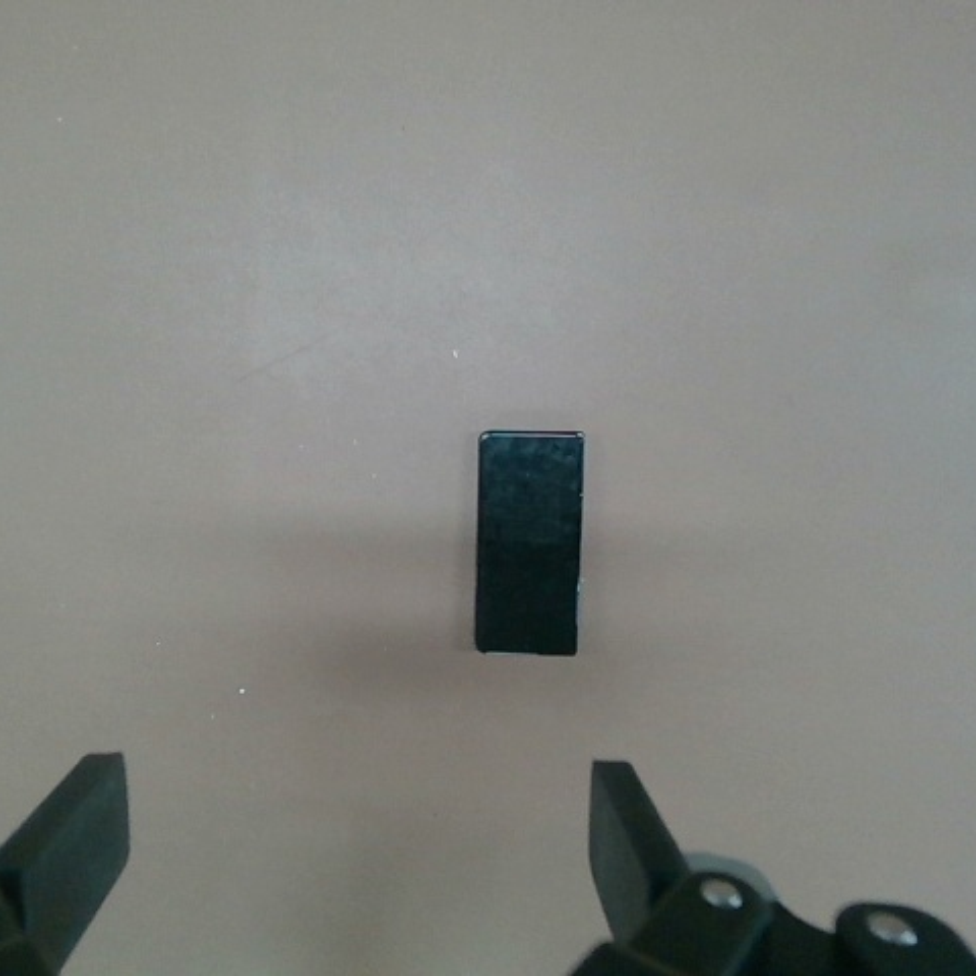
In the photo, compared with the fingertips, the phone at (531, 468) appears higher.
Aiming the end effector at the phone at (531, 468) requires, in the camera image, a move up.
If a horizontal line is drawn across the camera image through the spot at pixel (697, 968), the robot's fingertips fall above it.
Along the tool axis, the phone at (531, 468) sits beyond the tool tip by 15.0 inches.
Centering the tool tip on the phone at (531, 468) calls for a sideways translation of 3.6 inches right.
